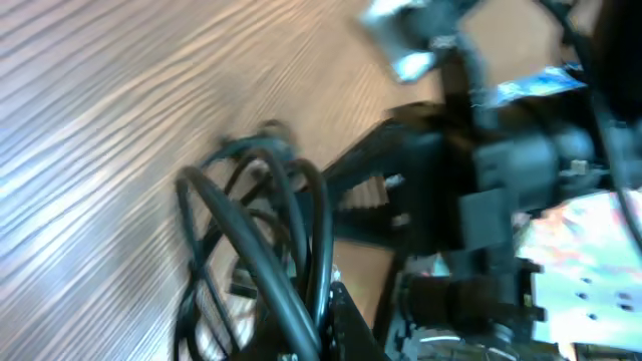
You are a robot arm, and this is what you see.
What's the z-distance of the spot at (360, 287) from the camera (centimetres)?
It's 39.7 cm away.
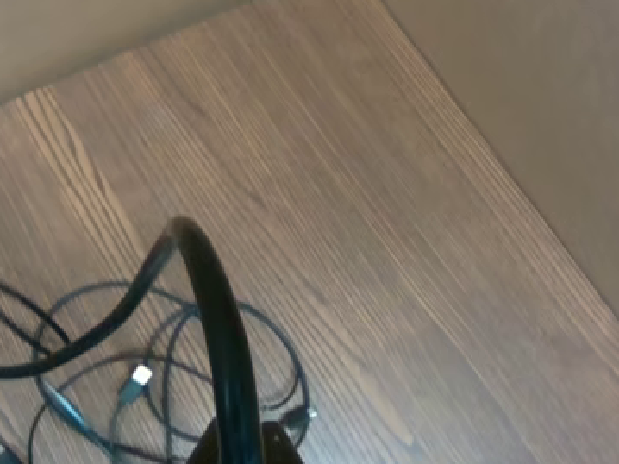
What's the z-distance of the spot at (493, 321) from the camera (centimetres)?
It's 57.3 cm away.
